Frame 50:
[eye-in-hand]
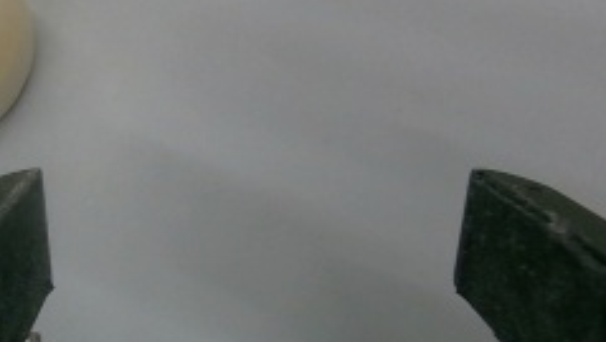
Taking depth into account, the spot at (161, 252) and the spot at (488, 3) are 114 millimeters apart.
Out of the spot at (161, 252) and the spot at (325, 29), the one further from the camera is the spot at (325, 29).
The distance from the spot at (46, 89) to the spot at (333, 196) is 86 millimeters.
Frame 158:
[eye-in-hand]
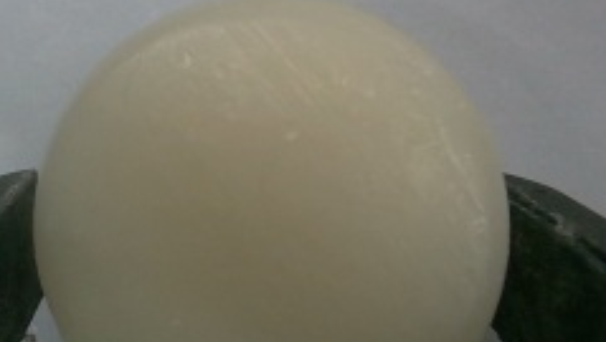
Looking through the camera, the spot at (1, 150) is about 102 millimeters away.
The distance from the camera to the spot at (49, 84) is 102 millimeters.
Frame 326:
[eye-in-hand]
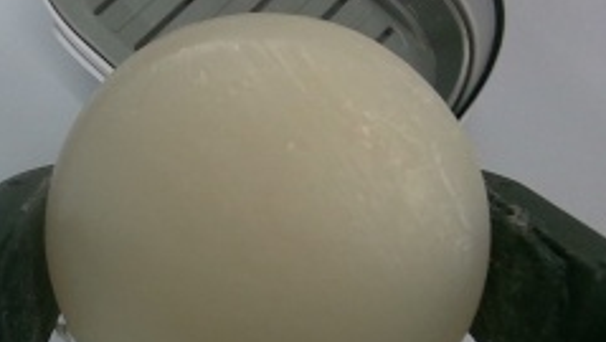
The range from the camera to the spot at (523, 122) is 196 millimeters.
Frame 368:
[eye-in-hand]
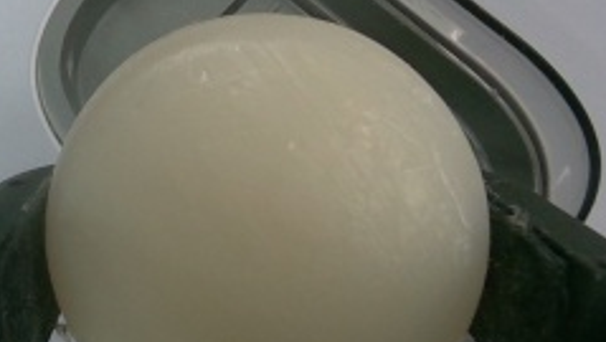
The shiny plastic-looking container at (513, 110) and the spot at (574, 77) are 51 millimeters apart.
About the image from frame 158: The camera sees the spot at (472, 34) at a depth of 106 millimeters.
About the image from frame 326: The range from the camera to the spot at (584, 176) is 194 millimeters.
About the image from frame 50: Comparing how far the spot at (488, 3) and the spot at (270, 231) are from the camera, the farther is the spot at (488, 3).
